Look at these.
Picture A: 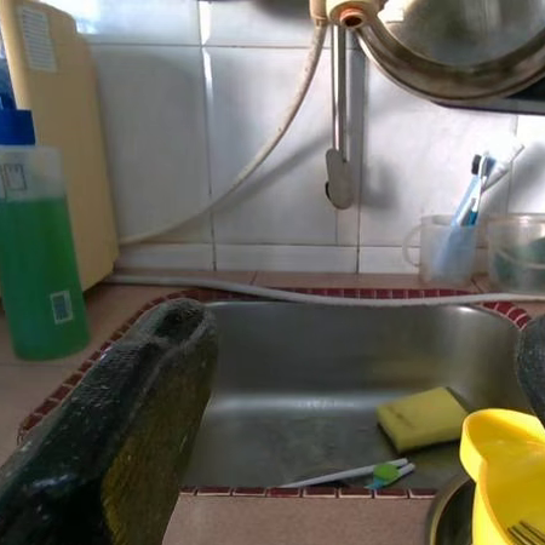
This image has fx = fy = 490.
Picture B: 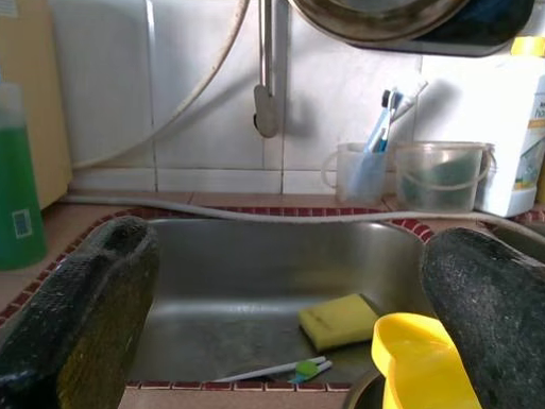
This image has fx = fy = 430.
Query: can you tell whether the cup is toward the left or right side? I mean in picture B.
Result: Right.
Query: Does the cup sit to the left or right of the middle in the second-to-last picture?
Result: Right.
